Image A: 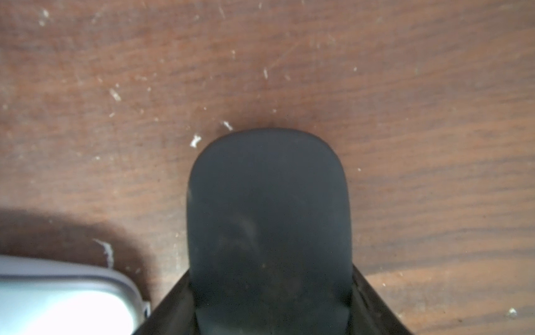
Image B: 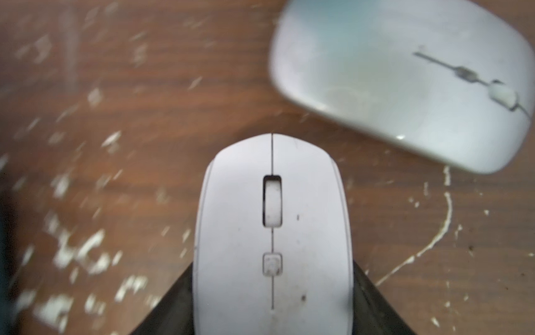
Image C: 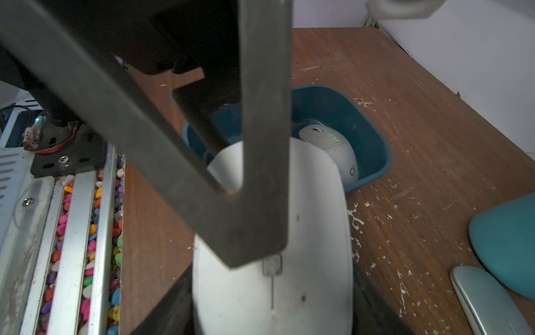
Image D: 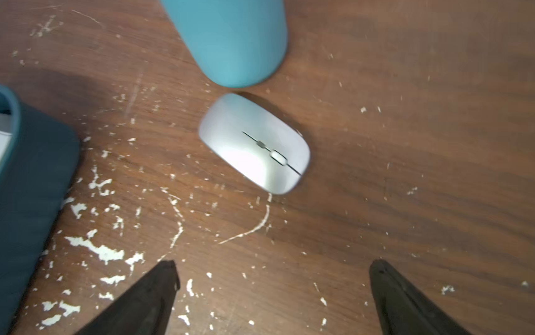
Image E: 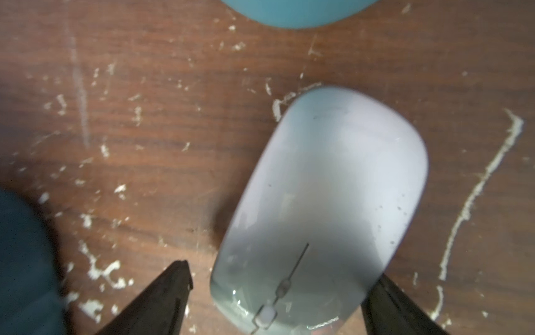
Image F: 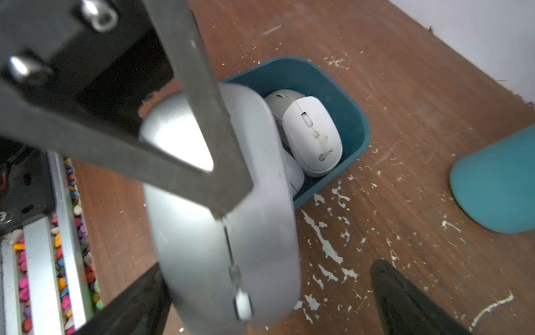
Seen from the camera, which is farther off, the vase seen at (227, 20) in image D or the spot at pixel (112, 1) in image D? The spot at pixel (112, 1) in image D, it's more distant.
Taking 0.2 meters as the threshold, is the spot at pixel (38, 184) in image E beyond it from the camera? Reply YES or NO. NO
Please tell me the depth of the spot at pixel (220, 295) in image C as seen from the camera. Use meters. Somewhere near 0.069 meters.
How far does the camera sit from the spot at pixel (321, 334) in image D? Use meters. 0.169 meters from the camera.
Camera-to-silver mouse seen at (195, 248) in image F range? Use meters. Maybe 0.075 meters.
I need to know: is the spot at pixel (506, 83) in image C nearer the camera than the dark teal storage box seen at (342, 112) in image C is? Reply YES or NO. NO
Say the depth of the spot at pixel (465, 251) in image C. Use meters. 0.285 meters, roughly.
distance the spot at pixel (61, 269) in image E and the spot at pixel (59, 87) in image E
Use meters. Around 0.103 meters, point to point.
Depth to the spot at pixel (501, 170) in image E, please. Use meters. 0.079 meters.
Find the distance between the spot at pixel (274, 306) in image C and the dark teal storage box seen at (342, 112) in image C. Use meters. Just about 0.296 meters.
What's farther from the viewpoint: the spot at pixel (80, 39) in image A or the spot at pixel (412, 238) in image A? The spot at pixel (412, 238) in image A is further away.
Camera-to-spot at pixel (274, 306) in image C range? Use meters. Around 0.068 meters.
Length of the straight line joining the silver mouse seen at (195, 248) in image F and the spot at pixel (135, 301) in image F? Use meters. Around 0.026 meters.
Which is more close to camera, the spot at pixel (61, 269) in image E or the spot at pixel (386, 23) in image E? The spot at pixel (386, 23) in image E, by the look of it.
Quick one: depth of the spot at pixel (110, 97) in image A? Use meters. It's 0.078 meters away.
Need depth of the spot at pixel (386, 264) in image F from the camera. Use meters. 0.091 meters.
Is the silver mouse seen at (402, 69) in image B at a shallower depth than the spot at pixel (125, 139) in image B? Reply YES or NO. YES
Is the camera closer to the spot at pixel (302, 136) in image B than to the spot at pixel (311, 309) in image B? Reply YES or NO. NO
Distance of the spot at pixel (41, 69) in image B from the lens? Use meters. 0.096 meters, roughly.
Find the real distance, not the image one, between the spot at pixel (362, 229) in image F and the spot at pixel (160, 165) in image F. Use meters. 0.254 meters or so.
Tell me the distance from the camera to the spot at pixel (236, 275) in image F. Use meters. About 0.077 meters.
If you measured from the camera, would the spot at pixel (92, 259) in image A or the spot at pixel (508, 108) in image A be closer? The spot at pixel (508, 108) in image A, by the look of it.
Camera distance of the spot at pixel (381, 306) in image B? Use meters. 0.071 meters, roughly.
